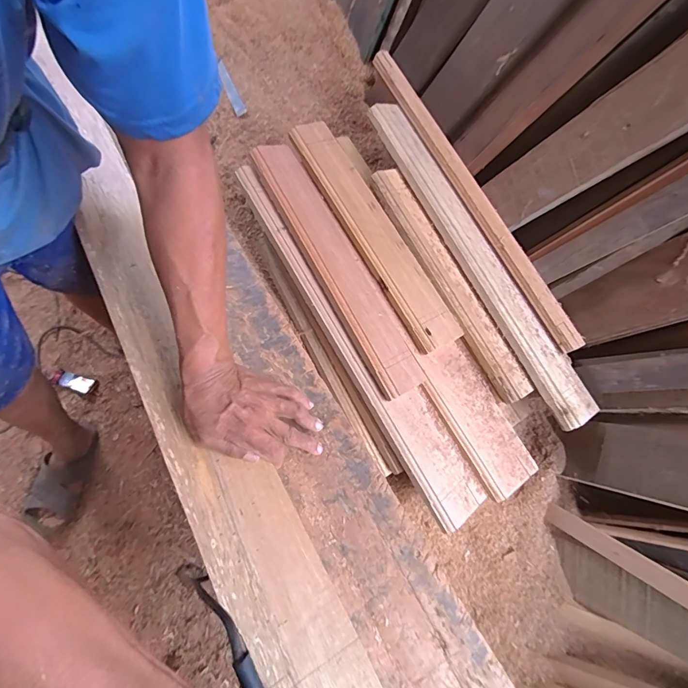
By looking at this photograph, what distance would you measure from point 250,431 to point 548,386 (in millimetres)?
512

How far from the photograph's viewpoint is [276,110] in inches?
38.67

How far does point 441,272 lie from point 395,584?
517 millimetres

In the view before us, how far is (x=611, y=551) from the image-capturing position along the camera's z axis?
24.80 inches

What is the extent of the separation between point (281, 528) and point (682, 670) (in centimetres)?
72.2

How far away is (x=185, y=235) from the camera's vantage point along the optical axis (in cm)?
34.5

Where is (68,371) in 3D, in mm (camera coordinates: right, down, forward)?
(-813, 83, 1086)

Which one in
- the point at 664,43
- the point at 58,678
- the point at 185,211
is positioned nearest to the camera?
the point at 58,678

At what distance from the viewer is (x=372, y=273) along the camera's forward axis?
69.9 centimetres

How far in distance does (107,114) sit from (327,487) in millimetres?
415

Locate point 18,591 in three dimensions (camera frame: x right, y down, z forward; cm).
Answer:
(-20.8, 15.8, 23.1)

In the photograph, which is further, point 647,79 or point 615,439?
point 615,439

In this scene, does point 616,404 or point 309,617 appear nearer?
point 309,617

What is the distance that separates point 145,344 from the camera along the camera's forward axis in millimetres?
479

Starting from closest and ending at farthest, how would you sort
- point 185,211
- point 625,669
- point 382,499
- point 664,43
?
point 185,211
point 382,499
point 664,43
point 625,669

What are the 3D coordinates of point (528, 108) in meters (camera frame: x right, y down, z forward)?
(0.317, -0.404, 0.664)

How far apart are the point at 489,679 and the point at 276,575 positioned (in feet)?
0.791

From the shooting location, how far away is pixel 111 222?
56.1 centimetres

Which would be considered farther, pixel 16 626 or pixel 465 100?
pixel 465 100

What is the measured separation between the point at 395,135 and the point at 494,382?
0.524 m

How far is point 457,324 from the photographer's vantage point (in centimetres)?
69.0

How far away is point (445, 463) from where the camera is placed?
63.8 cm

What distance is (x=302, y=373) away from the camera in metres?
0.525
